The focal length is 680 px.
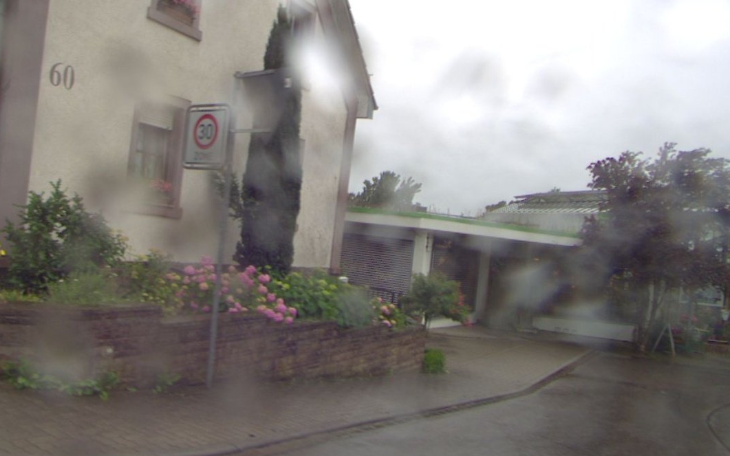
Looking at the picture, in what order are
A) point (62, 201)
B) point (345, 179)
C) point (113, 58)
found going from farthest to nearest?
point (345, 179) > point (113, 58) > point (62, 201)

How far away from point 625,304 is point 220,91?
21831mm

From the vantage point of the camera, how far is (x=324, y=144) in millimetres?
14737

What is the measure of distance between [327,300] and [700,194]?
18667 mm

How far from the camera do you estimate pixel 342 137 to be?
15.4m

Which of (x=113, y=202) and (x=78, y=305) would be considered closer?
(x=78, y=305)

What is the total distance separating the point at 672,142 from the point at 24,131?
2177 cm

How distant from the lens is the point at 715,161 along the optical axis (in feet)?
78.6

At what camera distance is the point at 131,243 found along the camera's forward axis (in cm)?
974

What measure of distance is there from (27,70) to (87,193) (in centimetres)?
182

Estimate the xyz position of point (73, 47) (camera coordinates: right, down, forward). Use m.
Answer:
(-3.85, -2.30, 8.53)

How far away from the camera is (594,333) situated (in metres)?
27.6

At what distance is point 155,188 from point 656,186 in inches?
765

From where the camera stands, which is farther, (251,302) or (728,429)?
(728,429)

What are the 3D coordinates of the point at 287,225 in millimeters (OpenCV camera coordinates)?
(-1320, -33, 11269)

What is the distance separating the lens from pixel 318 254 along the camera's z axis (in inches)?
592

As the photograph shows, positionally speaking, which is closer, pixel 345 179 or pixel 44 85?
pixel 44 85

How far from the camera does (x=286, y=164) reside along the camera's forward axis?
11.3 meters

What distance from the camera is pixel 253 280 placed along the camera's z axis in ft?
29.0

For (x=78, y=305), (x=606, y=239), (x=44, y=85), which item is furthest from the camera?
(x=606, y=239)

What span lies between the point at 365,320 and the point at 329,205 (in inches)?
180

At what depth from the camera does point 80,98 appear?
8724 mm

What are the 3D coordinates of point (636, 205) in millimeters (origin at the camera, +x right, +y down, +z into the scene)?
(8429, -688, 22754)
